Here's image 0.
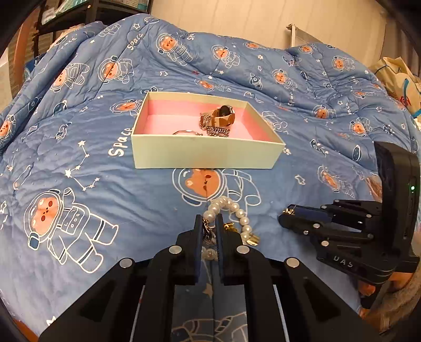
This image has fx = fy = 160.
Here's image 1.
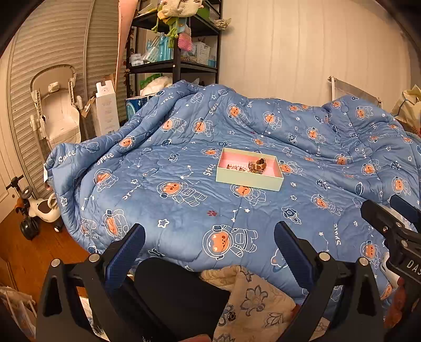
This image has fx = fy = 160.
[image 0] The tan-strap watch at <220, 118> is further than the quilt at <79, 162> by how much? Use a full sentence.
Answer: Seen from the camera, the tan-strap watch at <220, 118> lies further off than the quilt at <79, 162> by about 8.8cm.
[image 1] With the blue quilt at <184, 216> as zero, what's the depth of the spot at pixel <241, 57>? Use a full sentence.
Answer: The spot at pixel <241, 57> sits deeper in the scene than the blue quilt at <184, 216>, by 90.8cm.
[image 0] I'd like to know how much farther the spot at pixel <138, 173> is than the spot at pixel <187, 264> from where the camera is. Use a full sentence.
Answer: The additional distance from the camera to the spot at pixel <138, 173>, beyond the spot at pixel <187, 264>, is 10.4cm.
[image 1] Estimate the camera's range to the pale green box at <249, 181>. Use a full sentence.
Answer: The pale green box at <249, 181> sits 45.4cm from the camera.
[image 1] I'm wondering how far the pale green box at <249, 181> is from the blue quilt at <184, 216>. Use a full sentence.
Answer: A straight line from the blue quilt at <184, 216> to the pale green box at <249, 181> would be 21.3cm long.
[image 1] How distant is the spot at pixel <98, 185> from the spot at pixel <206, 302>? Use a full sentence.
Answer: The actual distance between the spot at pixel <206, 302> and the spot at pixel <98, 185> is close to 41.4cm.
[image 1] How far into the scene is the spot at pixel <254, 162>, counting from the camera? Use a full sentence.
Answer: The estimated depth of the spot at pixel <254, 162> from the camera is 56.7cm.
